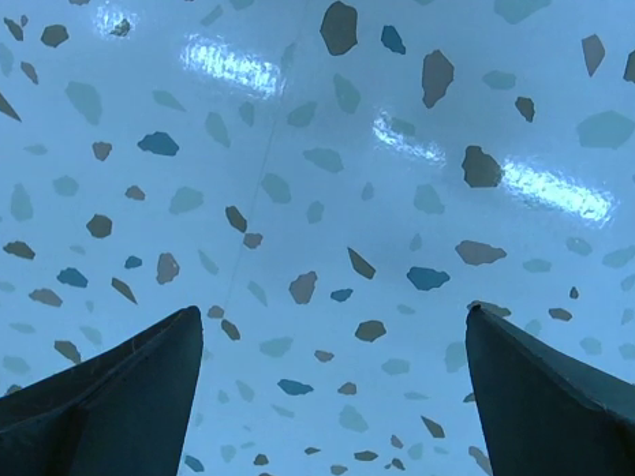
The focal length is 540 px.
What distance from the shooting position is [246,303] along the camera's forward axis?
275mm

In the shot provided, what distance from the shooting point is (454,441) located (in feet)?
0.93

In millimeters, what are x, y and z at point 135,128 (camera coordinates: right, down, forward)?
(-81, -49, 243)

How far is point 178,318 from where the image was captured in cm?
13.1

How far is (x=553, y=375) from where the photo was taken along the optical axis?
0.09 m

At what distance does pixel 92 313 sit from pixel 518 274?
22.8cm

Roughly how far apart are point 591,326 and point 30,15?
277 mm

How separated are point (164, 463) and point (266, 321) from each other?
0.16 metres

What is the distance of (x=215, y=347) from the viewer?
29.4 centimetres

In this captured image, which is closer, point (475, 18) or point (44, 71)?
point (475, 18)

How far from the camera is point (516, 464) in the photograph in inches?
4.09

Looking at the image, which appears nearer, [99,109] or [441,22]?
[441,22]

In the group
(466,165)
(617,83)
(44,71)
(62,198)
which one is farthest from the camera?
(62,198)

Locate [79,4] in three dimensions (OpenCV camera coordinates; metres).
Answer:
(-0.096, -0.095, 0.222)

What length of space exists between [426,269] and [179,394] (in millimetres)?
142

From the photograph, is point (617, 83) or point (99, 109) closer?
point (617, 83)

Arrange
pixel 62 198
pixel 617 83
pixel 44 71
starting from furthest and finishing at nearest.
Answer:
pixel 62 198
pixel 44 71
pixel 617 83

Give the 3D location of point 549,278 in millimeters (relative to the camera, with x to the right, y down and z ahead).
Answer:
(101, 18, 228)

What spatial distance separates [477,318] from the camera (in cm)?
13.6

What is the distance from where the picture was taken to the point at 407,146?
21.7cm

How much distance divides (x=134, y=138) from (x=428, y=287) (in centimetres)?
14.9

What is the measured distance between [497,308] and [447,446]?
9.5cm

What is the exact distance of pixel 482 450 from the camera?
28.4 cm
